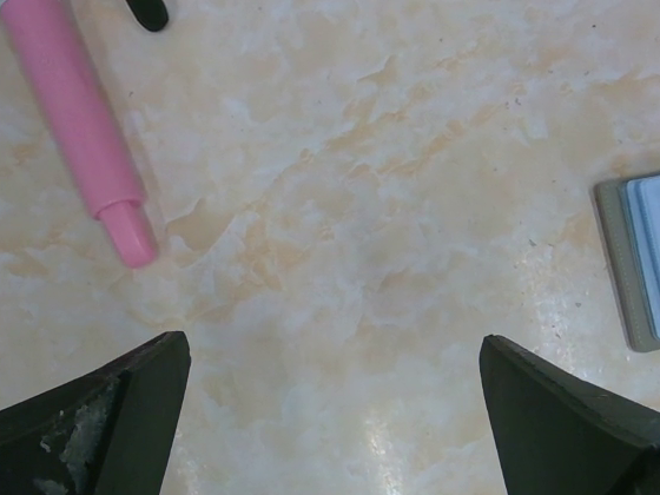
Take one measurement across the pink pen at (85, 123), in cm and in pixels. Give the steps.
True span ≈ 3.6 cm
Edges: (54, 139), (112, 111)
Span in pixels = √((112 − 54)² + (139 − 111)²) = 64 px
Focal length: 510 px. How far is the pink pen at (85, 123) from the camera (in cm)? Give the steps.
Depth = focal length × true span / span in pixels = 510 × 3.6 / 64 = 28.7 cm
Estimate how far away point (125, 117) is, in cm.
32.1
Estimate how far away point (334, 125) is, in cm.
31.7
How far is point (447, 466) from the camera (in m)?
0.303
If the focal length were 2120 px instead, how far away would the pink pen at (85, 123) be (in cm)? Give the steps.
Depth = focal length × true span / span in pixels = 2120 × 3.6 / 64 = 119.2 cm
